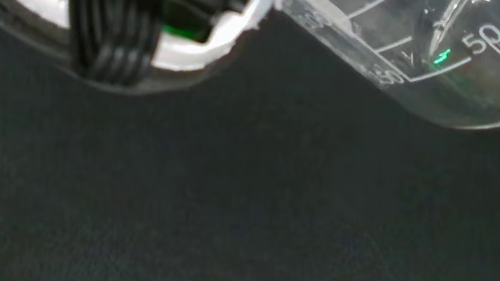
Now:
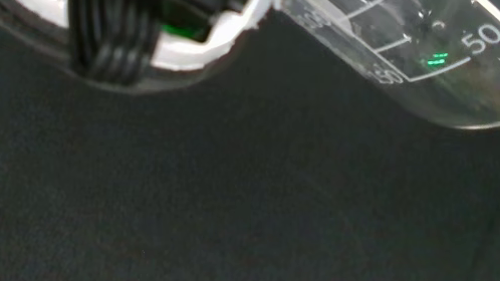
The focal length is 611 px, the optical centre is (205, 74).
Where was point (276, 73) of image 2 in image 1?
[297, 87]
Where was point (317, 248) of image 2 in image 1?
[342, 270]
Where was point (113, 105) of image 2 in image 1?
[129, 119]
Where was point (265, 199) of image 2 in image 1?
[286, 217]
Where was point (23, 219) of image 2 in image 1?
[37, 234]
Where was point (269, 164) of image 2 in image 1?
[290, 181]
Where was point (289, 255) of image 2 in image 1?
[312, 277]
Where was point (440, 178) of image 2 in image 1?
[471, 198]
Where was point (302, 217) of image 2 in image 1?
[326, 237]
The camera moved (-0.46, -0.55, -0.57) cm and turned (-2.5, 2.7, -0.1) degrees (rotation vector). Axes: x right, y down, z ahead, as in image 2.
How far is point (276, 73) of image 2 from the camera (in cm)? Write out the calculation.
Same point in image 1: (297, 87)
Lens distortion: small
Without the rotation = (297, 87) rotated by (2.5, -2.7, 0.1) degrees = (268, 60)
Shift in y = 60 − 73 = -13 px
Pixels from centre = 60 − 74 = -14 px
Depth = (focal length × move down − pixels from centre × move ahead) ÷ shift = (611 × (-0.55) − (-14) × (-0.57)) ÷ (-13) = (-336.05 − 7.98) ÷ (-13) = -344.03 ÷ (-13) = 26.5 cm
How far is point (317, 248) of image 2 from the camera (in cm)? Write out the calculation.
Same point in image 1: (342, 270)
Lens distortion: small
Without the rotation = (342, 270) rotated by (2.5, -2.7, 0.1) degrees = (310, 240)
Shift in y = 240 − 248 = -8 px, too small to triangulate
Depth by eye ≈ 28.4 cm
